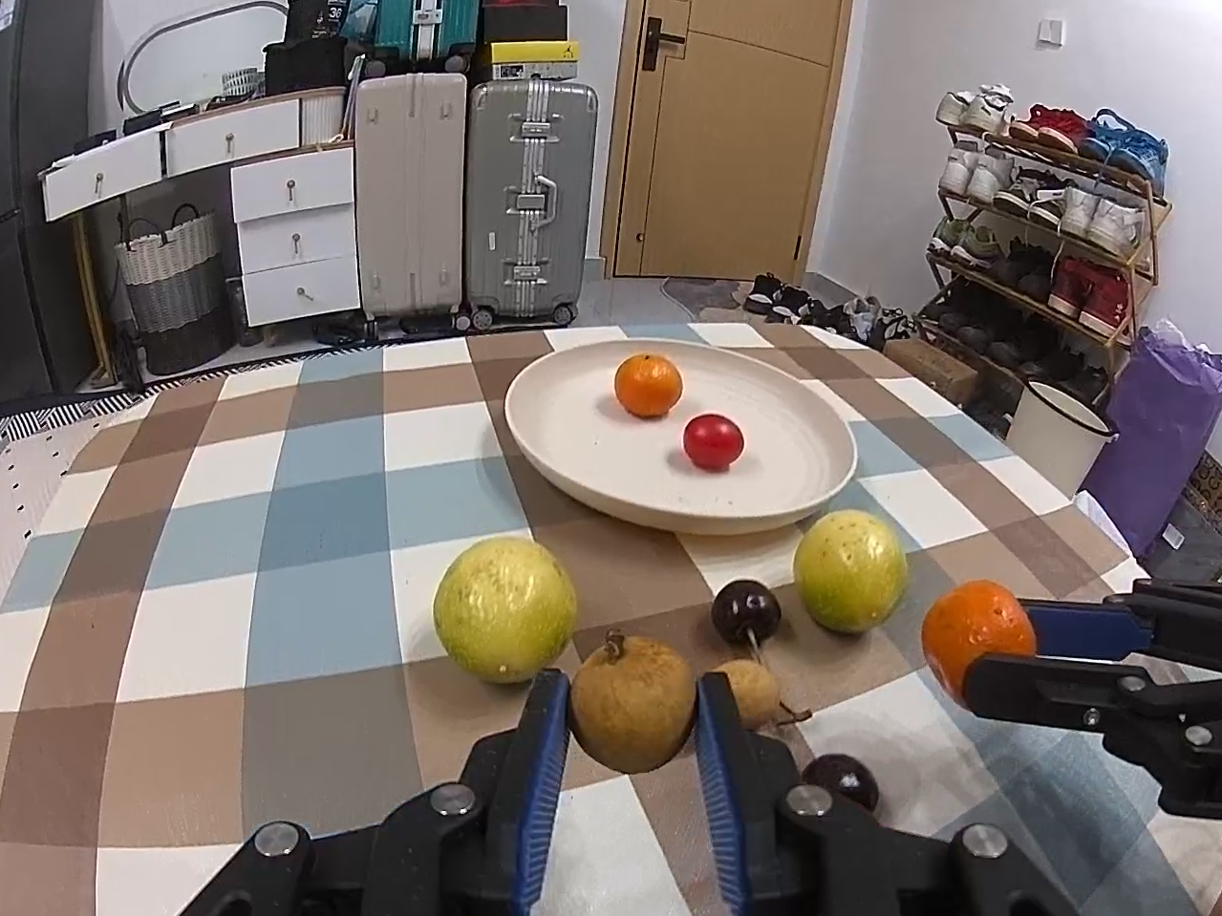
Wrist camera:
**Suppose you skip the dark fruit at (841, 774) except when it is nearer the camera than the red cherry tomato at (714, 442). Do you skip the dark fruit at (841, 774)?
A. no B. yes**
A

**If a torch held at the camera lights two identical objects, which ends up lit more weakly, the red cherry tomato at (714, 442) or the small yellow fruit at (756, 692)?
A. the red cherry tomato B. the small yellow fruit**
A

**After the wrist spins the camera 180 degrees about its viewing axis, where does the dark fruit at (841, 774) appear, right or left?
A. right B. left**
B

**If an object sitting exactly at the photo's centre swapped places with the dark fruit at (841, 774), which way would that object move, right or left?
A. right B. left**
A

